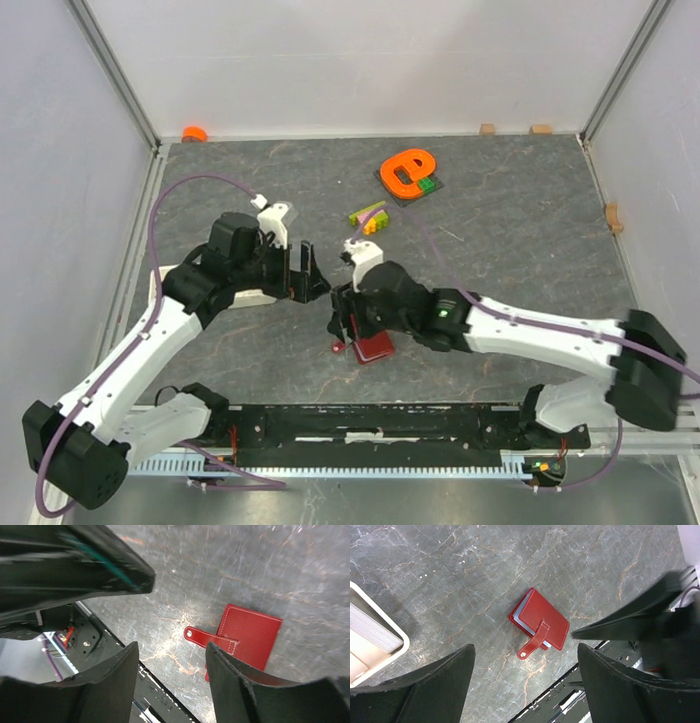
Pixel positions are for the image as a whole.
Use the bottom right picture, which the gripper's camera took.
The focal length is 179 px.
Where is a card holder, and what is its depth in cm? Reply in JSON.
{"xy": [547, 619], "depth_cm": 32.8}
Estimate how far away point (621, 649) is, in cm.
46.0
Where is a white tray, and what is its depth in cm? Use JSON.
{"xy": [374, 636], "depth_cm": 19.9}
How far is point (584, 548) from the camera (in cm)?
39.3
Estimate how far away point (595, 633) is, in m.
0.210
